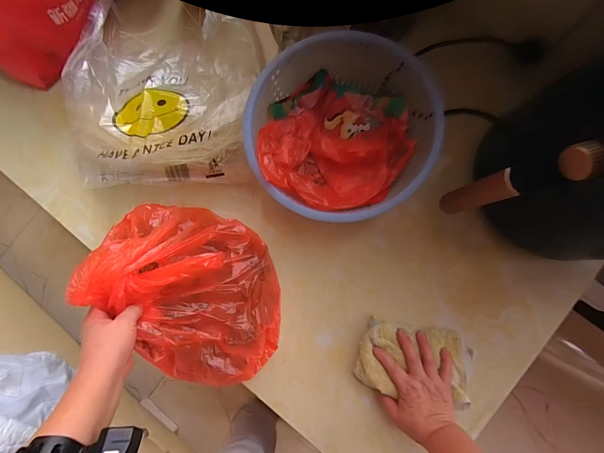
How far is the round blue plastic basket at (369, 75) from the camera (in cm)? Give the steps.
Opposite edges: (241, 128), (444, 128)
True size ≈ 32.3 cm
Size in the image = 444 − 241 = 203 px
Focal length ≈ 290 px
Depth = focal length × true size ÷ size in the image = 290 × 32.3 ÷ 203 = 46.1 cm
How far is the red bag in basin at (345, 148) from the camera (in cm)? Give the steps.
Opposite edges: (269, 106), (410, 159)
True size ≈ 24.0 cm
Size in the image = √((410 − 269)² + (159 − 106)²) = 151 px
Depth = focal length × true size ÷ size in the image = 290 × 24.0 ÷ 151 = 46.1 cm
